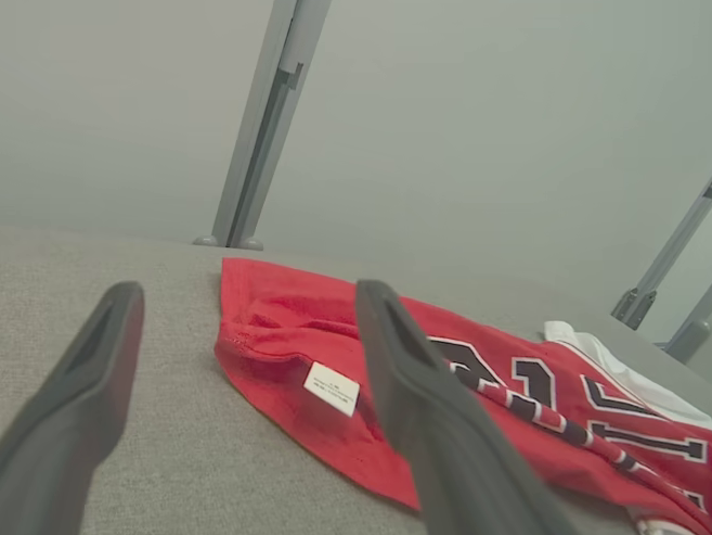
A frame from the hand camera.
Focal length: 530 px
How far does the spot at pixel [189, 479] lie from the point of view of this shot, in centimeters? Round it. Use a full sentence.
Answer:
The spot at pixel [189, 479] sits 22cm from the camera.
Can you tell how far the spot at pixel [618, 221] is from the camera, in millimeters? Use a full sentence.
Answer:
The distance from the camera to the spot at pixel [618, 221] is 1147mm.
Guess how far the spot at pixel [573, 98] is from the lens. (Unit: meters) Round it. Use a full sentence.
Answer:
The camera is separated from the spot at pixel [573, 98] by 0.93m.
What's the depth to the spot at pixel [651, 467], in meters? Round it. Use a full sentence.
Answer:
The distance from the camera to the spot at pixel [651, 467] is 0.32m.
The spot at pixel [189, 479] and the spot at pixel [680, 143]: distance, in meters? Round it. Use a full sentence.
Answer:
The segment joining the spot at pixel [189, 479] and the spot at pixel [680, 143] has a length of 1.16m.
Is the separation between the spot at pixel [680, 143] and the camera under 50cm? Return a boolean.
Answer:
false
